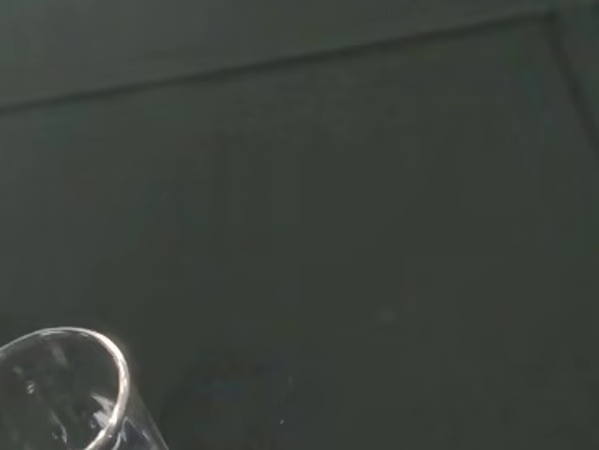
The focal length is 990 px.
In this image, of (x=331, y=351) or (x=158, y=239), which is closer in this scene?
(x=331, y=351)

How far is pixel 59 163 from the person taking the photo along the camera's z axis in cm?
60.8

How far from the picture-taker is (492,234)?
50.1cm

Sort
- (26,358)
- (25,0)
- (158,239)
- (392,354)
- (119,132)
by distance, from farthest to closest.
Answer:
(25,0) → (119,132) → (158,239) → (392,354) → (26,358)

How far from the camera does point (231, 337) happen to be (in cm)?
48.6

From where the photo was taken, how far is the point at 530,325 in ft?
1.503

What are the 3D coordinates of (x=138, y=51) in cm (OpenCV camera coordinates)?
(-10.9, -11.8, 67.4)

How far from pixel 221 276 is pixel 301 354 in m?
0.070

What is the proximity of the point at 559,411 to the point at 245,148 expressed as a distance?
0.248m

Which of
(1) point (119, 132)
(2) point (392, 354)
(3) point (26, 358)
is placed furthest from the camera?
(1) point (119, 132)

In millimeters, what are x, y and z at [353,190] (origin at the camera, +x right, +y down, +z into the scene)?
(29, -19, 543)

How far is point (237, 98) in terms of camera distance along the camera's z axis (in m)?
0.619

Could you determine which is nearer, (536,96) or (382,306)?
(382,306)

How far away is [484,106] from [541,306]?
15.0cm

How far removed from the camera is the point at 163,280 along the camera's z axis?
0.522 m

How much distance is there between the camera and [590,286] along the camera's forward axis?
46.8cm

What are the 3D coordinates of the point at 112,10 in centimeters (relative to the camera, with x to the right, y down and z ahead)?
(-13.4, -15.4, 71.7)

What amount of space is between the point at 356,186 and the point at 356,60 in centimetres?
11.3

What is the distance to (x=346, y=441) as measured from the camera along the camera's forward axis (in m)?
0.433

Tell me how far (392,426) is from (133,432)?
4.81 inches

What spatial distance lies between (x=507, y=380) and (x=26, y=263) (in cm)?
27.1

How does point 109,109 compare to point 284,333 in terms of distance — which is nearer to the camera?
point 284,333

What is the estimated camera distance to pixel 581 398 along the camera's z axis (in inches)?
16.78
